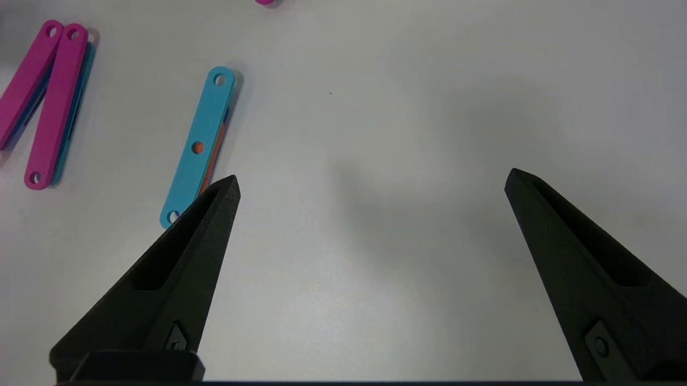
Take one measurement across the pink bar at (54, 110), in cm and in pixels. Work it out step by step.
True span ≈ 12.7 cm
Edge pixels: (35, 189), (77, 24)
Span in the image = √((77 - 35)² + (189 - 24)²) = 170 px
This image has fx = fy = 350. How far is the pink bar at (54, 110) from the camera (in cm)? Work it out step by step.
Distance = focal length × true span / span in the image = 350 × 12.7 / 170 = 26.1 cm
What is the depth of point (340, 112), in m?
0.24
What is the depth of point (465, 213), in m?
0.22
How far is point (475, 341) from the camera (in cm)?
21.0
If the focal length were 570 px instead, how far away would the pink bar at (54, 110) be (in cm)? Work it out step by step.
Distance = focal length × true span / span in the image = 570 × 12.7 / 170 = 42.6 cm
